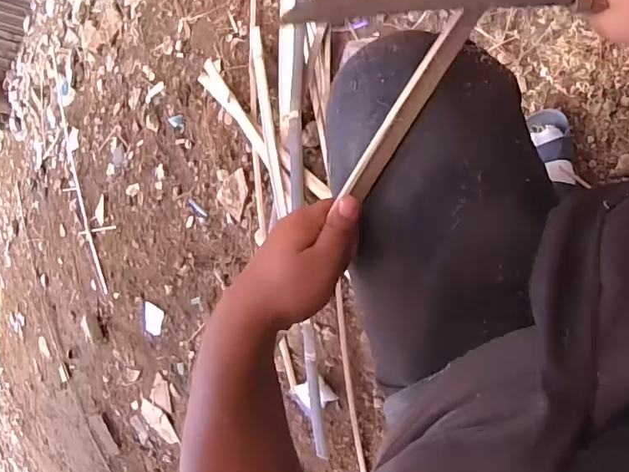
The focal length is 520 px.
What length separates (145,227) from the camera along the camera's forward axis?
1229 millimetres

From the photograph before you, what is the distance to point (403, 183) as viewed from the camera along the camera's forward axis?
397 mm

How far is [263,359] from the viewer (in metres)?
0.392

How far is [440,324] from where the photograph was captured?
1.349 ft

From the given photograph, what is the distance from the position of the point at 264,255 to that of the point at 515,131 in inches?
9.29

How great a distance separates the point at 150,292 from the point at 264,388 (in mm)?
922

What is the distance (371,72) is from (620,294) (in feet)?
0.848

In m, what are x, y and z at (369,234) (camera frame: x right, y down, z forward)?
(0.045, -0.002, 0.425)

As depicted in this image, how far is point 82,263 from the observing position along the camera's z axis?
1.411 meters

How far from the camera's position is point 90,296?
1394 mm

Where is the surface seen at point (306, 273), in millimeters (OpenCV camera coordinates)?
(-6, 27, 380)

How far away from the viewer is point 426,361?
0.427m

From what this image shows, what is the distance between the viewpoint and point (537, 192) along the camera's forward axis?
42.5 centimetres

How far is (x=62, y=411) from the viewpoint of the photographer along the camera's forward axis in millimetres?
1587

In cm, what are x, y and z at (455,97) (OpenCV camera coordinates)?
(10.6, -10.6, 37.2)
